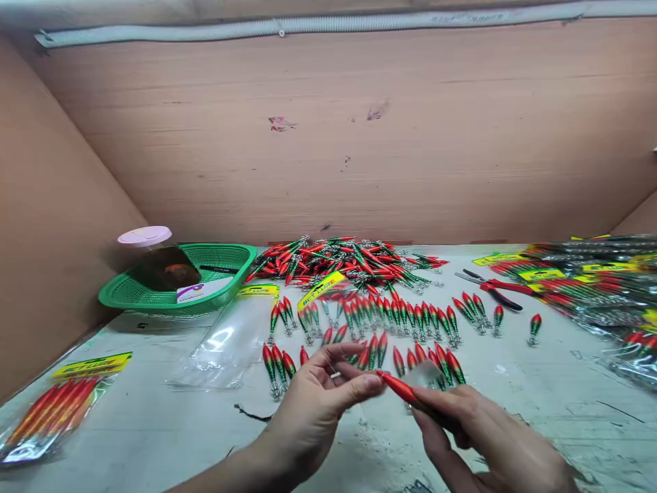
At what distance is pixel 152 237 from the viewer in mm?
413

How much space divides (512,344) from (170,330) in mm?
625

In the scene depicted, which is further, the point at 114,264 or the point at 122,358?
the point at 114,264

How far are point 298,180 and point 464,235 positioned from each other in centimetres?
46.5

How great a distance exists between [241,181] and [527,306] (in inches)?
27.32

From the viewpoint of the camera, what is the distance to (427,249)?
609 millimetres

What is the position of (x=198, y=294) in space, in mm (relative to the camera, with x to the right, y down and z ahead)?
(-289, 142, 474)

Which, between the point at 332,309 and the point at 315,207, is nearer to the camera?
the point at 332,309

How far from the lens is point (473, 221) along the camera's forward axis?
1.774 ft

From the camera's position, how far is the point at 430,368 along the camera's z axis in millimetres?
326

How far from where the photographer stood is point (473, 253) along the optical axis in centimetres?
61.3

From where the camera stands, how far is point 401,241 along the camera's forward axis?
0.59 metres

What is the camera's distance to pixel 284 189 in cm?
48.2

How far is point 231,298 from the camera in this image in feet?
1.54

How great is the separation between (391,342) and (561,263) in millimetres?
496

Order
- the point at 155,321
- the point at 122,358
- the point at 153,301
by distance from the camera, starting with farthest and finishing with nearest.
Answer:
1. the point at 153,301
2. the point at 155,321
3. the point at 122,358

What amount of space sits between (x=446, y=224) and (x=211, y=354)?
61.5 centimetres

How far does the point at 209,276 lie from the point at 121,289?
171mm

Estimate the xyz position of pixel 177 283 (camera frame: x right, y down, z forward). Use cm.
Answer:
(-36.7, 12.0, 52.0)

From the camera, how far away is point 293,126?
39.4cm

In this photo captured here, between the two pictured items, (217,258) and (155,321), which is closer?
(155,321)

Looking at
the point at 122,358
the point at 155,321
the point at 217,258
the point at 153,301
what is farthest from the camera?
the point at 217,258

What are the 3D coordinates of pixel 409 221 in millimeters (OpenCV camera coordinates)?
(202, -82, 539)
